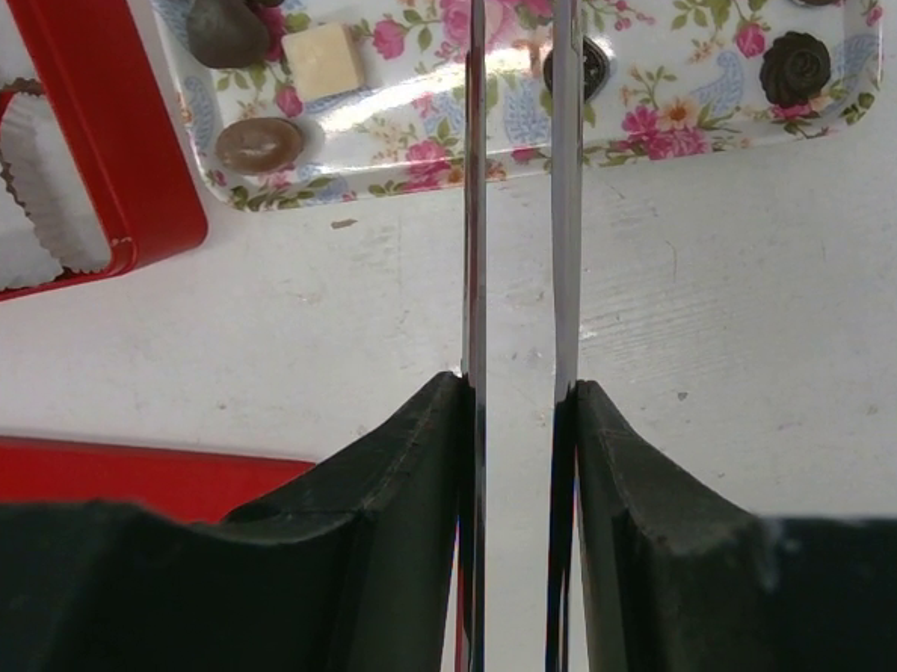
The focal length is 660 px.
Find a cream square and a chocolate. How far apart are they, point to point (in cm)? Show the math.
Cream square: at (320, 49), depth ≈ 26.9 cm
Chocolate: at (796, 59), depth ≈ 26.1 cm
Difference in the image plane ≈ 19.4 cm
Depth difference = 26.9 - 26.1 = 0.8 cm
Straight-line distance = sqrt(difference in the image plane^2 + depth difference^2) = sqrt(19.4^2 + 0.8^2) = 19.4 cm
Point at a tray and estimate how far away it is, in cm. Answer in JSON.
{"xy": [680, 33], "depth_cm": 27.4}
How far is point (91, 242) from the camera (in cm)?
31.6
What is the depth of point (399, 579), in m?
0.08
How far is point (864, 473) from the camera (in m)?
0.33
